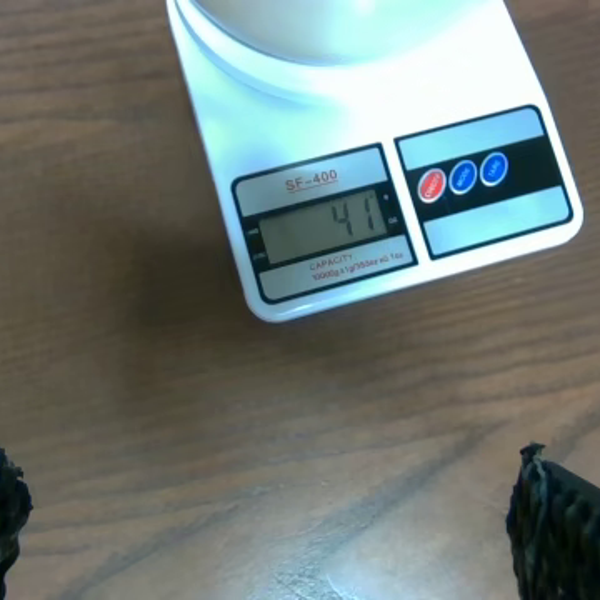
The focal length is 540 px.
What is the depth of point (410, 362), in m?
0.232
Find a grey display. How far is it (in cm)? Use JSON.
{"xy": [340, 222], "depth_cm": 22.7}
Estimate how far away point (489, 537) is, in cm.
21.7
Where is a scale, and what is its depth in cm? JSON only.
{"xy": [392, 174], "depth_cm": 23.0}
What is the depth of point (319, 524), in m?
0.217
